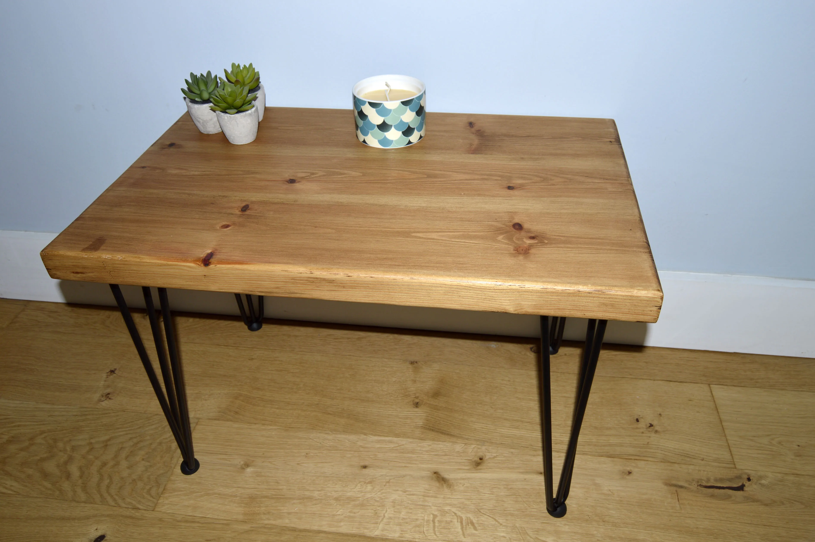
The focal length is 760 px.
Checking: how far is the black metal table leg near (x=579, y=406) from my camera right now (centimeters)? Estimated at 103.3 cm.
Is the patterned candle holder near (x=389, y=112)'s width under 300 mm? Yes.
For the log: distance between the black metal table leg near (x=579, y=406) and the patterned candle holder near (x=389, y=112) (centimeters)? Roughly 48.5 cm.
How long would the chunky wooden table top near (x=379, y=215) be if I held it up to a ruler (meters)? 0.721 m, roughly.
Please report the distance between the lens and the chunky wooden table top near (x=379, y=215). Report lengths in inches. Somewhere near 39.1 in.
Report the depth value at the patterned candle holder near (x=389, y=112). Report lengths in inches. Maybe 42.8 in.
